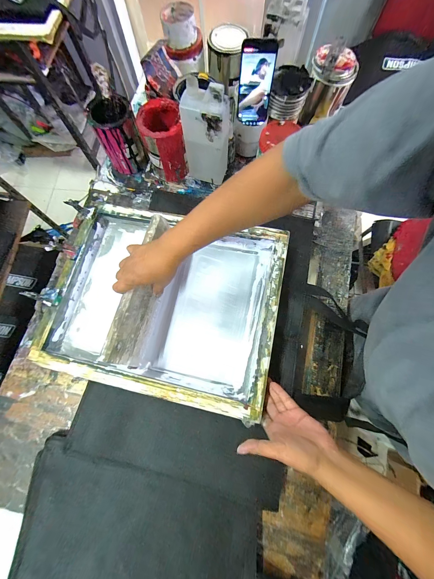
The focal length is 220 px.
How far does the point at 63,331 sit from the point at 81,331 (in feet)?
0.152

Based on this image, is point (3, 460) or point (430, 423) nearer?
point (430, 423)

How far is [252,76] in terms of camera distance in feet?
1.642

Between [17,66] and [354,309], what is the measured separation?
1770mm

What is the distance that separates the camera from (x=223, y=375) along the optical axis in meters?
0.480

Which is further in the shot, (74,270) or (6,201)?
(6,201)

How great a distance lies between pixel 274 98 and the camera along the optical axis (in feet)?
1.779

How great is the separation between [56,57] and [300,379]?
1978 mm

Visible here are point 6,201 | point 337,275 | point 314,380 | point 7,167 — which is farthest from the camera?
point 7,167

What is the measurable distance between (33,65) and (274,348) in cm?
165.9

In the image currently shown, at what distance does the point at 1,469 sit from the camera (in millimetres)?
475

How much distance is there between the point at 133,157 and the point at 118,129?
84 mm

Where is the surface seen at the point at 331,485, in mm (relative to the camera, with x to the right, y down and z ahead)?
(159, 271, 306)

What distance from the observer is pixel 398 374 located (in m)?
0.305

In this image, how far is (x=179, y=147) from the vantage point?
52.9cm

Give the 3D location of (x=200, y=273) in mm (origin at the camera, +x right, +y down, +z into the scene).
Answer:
(-41, -39, 540)

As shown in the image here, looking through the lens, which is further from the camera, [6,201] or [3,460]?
[6,201]

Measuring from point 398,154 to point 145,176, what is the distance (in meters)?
0.620

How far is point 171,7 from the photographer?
0.535 m

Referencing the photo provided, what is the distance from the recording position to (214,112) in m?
0.438

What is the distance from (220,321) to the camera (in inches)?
20.17

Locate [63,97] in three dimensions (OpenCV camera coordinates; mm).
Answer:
(-944, -1187, 1363)

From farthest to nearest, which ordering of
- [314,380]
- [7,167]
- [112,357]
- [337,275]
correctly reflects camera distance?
[7,167] → [337,275] → [314,380] → [112,357]
